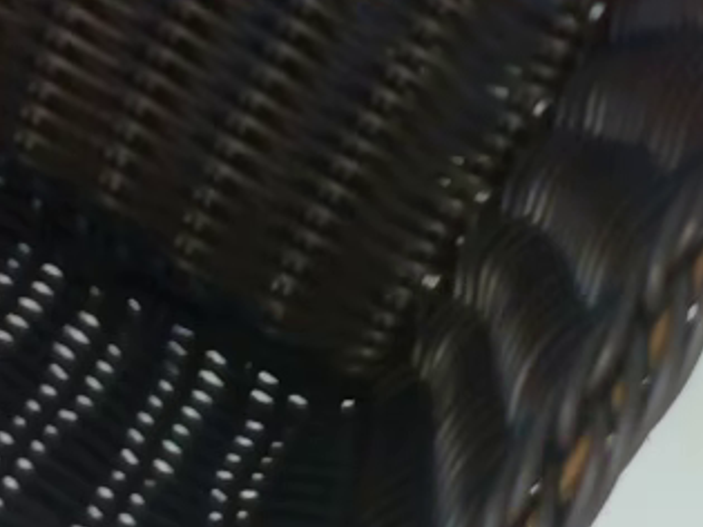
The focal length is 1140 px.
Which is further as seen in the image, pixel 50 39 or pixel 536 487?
pixel 50 39

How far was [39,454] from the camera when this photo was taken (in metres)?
0.212

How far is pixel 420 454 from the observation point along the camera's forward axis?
209 mm

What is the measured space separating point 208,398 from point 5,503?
0.174 feet

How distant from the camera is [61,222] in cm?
25.4

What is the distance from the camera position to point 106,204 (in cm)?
25.2

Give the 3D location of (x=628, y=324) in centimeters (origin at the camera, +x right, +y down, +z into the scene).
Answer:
(3.9, 0.9, 16.1)

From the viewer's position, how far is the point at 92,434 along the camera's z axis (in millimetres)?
222

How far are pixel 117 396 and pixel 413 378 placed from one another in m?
0.060

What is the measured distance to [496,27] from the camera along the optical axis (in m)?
0.237

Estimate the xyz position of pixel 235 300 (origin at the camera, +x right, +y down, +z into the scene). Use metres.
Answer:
(-0.025, 0.008, 0.250)

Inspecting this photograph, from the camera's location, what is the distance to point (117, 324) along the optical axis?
0.246 m

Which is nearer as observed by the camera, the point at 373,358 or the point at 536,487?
the point at 536,487

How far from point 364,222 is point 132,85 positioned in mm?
59

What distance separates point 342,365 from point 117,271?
0.054 m

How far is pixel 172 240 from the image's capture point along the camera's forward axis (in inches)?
9.88

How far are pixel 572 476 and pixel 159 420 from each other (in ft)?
0.321

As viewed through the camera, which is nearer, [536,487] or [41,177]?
[536,487]

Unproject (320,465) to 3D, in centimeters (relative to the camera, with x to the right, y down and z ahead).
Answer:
(-0.6, 4.1, 23.5)

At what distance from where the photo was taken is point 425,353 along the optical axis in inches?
9.29

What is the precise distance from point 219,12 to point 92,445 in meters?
0.094
